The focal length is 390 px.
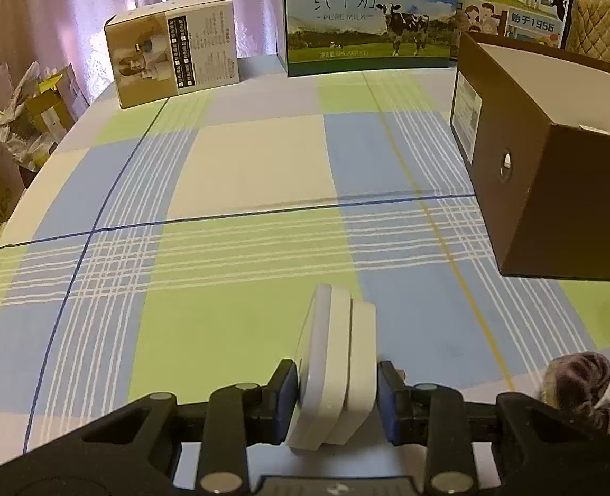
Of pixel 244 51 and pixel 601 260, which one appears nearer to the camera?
pixel 601 260

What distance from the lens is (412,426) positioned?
3.79 inches

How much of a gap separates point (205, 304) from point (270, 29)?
1.415 metres

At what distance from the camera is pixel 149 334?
0.236 meters

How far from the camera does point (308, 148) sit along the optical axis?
393 mm

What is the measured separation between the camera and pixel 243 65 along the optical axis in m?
0.613

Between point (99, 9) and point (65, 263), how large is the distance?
1415 millimetres

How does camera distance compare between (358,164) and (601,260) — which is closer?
(601,260)

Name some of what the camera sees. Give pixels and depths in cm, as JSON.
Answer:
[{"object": "small product carton", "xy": [173, 65], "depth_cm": 49.9}, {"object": "white charger", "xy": [334, 369], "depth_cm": 13.5}]

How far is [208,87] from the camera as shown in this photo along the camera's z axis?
0.539m

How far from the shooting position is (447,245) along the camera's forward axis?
282mm

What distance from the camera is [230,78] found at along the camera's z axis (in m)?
0.541

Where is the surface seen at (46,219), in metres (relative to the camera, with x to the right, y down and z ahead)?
(-0.262, -0.033, 0.337)

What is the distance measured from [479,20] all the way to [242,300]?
620 mm

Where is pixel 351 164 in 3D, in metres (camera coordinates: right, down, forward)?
(0.043, -0.080, 0.368)

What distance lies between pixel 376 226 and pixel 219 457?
0.251 metres

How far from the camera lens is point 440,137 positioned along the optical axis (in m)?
0.407

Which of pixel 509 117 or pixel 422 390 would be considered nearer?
pixel 422 390
